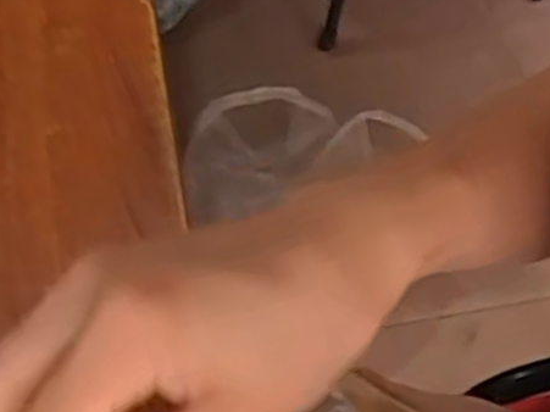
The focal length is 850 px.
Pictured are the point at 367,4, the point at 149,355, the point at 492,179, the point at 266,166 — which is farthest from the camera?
the point at 367,4

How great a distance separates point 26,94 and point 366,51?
96.8cm

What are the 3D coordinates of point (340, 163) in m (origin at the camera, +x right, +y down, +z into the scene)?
(0.068, -0.043, 0.873)

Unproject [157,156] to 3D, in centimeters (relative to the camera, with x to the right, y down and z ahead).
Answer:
(-4.9, -2.1, 35.2)

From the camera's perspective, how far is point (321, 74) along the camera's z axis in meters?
1.27

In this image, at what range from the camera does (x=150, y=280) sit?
20.7 cm

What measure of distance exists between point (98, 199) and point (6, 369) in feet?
0.42

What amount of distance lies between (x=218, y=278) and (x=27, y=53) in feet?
0.72

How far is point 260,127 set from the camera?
2.794 ft

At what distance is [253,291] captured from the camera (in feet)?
0.69

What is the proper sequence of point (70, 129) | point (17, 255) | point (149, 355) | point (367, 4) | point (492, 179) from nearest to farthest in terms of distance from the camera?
point (149, 355), point (492, 179), point (17, 255), point (70, 129), point (367, 4)

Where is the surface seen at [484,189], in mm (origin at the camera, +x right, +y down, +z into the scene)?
(72, -6, 289)

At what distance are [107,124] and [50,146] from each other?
1.01 inches

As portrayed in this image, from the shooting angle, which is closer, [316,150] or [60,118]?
[60,118]

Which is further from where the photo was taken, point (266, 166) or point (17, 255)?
point (266, 166)

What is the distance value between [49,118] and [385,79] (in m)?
1.02

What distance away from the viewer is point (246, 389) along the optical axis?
0.21 meters

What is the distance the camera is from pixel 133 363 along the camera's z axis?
200mm

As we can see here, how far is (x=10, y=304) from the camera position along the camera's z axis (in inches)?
12.10

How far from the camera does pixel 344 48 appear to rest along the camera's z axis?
4.139 feet

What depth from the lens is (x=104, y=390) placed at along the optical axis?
201mm

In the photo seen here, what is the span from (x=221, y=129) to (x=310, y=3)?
1.812ft

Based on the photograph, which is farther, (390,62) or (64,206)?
(390,62)
